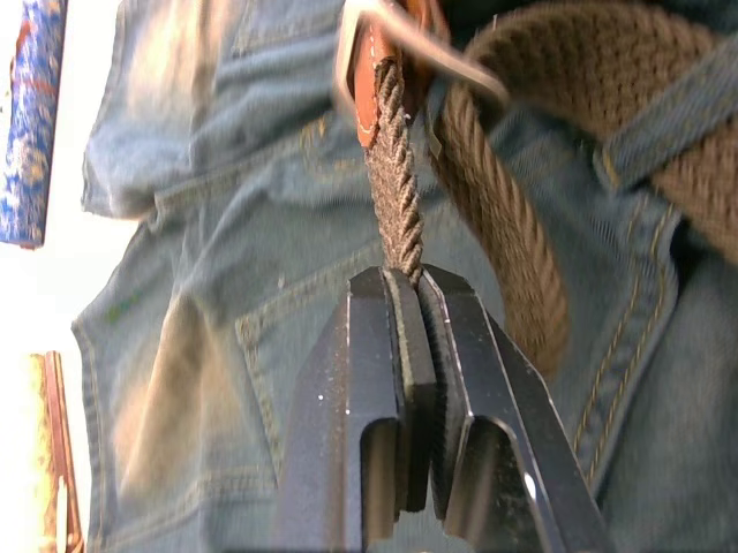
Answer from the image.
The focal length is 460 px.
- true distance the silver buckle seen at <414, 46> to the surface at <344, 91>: 3 centimeters
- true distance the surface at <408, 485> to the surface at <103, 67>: 51 centimeters
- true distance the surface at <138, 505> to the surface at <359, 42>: 31 centimeters
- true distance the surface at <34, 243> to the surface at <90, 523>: 31 centimeters
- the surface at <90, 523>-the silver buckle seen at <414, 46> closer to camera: The silver buckle seen at <414, 46>
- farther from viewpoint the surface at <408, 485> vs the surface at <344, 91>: The surface at <344, 91>
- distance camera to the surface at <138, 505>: 29 centimeters
